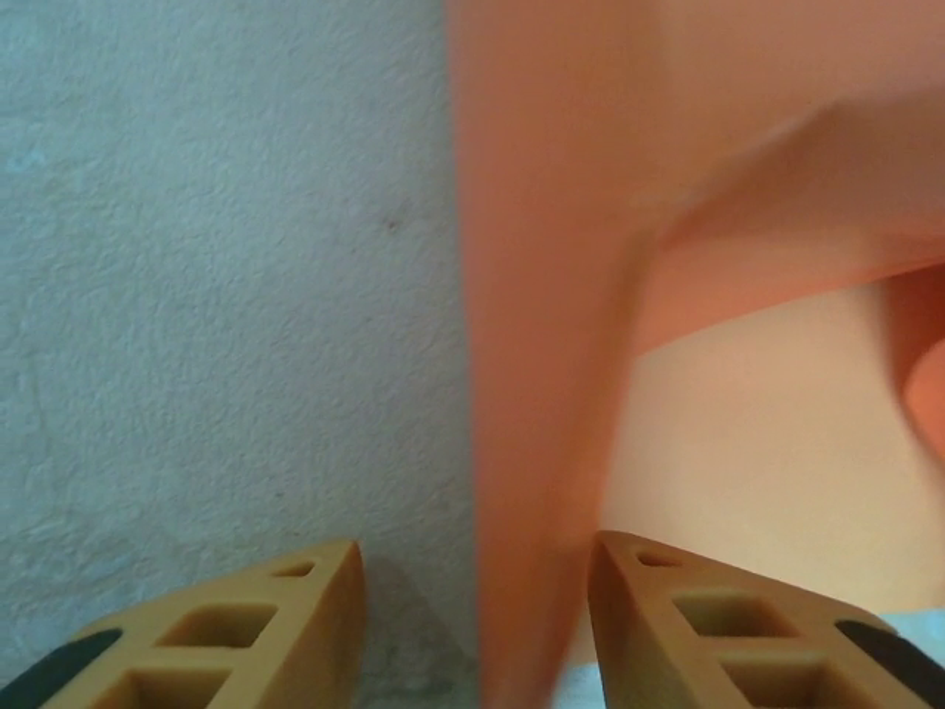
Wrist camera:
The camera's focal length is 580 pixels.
[INFO] the paper @ (547, 370) position wrt fingertips: right 1.3 cm; up 2.4 cm; forward 2.1 cm
